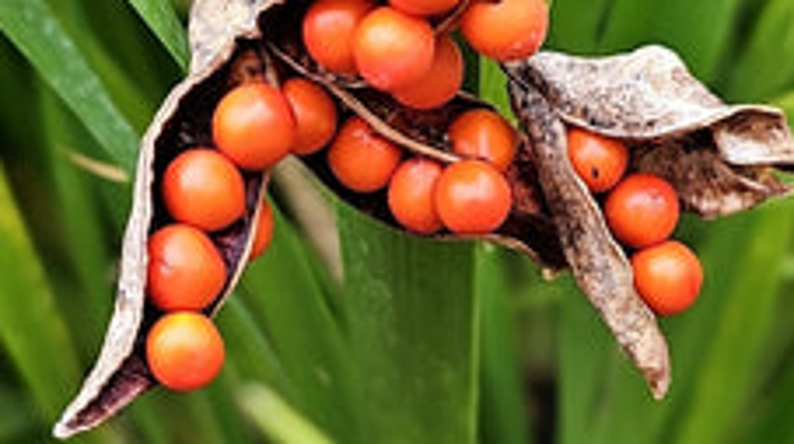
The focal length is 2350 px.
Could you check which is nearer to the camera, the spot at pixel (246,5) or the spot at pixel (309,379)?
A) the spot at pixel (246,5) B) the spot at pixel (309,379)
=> A)
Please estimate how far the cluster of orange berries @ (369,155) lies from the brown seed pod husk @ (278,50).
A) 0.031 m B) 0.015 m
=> B)
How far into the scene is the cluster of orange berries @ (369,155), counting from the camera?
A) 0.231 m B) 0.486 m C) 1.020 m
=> A)
